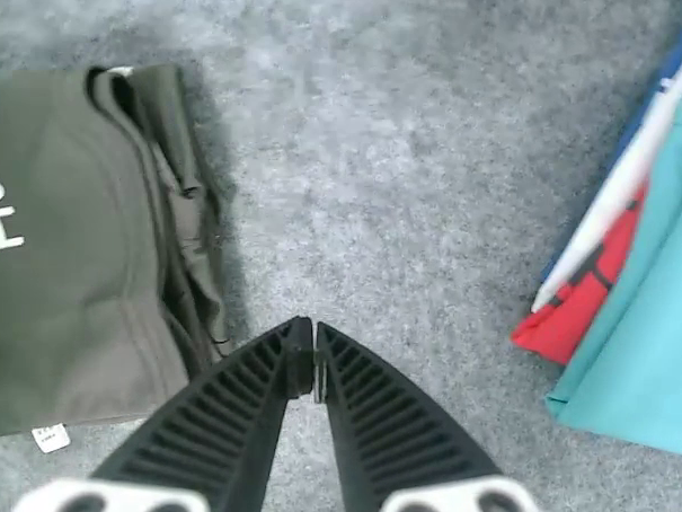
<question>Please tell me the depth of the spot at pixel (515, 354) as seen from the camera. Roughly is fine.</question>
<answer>Estimated at 24 centimetres.</answer>
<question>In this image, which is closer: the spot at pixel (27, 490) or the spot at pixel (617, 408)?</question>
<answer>The spot at pixel (617, 408), it seems.</answer>
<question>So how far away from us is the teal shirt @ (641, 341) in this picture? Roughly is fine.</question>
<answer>The depth is 18 centimetres.</answer>
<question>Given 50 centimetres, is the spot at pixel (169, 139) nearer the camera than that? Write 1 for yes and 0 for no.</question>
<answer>1</answer>
